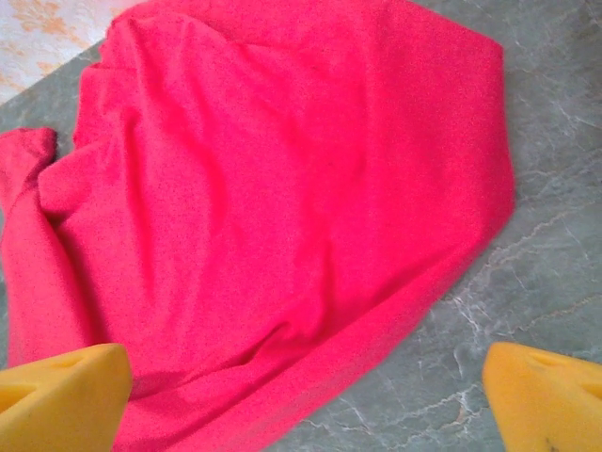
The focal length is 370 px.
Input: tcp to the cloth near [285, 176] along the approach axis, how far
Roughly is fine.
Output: 16 cm
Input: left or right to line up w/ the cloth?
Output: Left
